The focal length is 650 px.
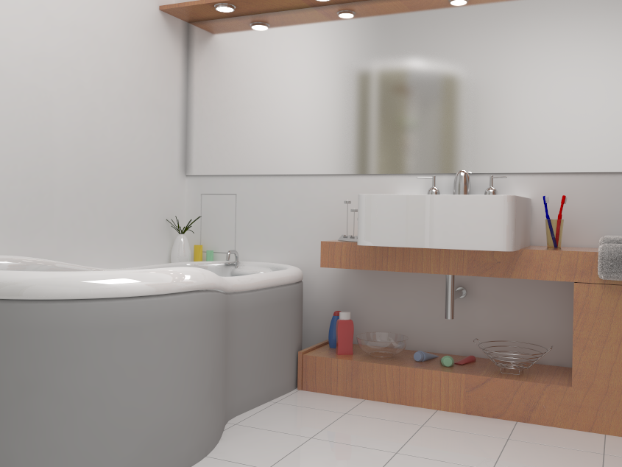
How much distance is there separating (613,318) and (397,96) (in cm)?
145

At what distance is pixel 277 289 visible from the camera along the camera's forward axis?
116 inches

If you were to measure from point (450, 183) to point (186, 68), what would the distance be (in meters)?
1.69

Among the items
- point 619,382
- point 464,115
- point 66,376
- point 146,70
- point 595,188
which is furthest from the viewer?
point 146,70

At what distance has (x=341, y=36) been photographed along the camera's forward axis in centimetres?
336

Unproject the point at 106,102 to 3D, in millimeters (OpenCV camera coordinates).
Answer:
(-1003, -641, 3206)

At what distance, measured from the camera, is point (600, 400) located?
100 inches

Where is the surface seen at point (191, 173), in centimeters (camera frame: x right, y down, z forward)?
(-69, -35, 378)

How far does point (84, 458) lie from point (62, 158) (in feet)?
4.97

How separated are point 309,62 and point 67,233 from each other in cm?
149

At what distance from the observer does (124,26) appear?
130 inches

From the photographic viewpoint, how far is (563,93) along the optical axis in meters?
2.90

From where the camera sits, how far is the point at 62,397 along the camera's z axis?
1.90 meters

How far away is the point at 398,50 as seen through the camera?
127 inches

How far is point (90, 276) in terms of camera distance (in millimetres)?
1944

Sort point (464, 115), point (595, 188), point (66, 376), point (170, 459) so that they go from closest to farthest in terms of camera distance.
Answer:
point (66, 376)
point (170, 459)
point (595, 188)
point (464, 115)

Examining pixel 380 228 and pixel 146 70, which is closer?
pixel 380 228

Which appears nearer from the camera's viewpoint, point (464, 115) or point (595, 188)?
point (595, 188)

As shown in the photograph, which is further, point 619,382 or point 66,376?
point 619,382

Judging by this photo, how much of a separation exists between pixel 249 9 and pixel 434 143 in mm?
1256

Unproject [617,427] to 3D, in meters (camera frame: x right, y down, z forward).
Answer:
(1.19, 0.75, 2.52)

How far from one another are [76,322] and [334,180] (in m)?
1.78

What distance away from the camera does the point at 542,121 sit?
2.94 meters
